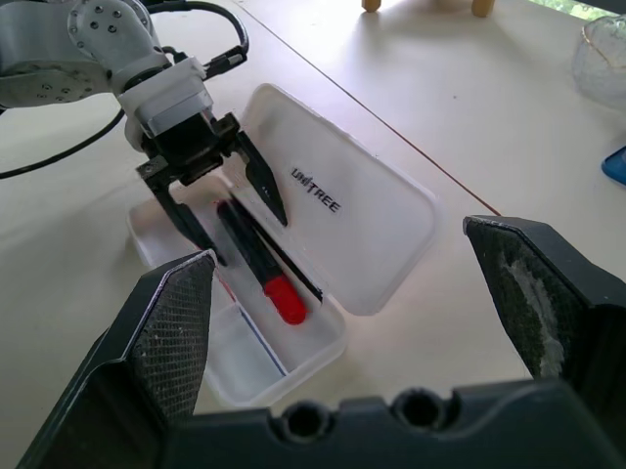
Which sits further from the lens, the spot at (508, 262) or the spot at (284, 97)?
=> the spot at (284, 97)
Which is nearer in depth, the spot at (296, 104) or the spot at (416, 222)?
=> the spot at (416, 222)
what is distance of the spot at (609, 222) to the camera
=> ~32.7 centimetres
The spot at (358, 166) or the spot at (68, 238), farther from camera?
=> the spot at (68, 238)
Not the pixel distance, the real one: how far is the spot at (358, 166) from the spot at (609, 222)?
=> ~24.8 centimetres
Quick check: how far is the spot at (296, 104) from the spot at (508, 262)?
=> ~21.2 centimetres
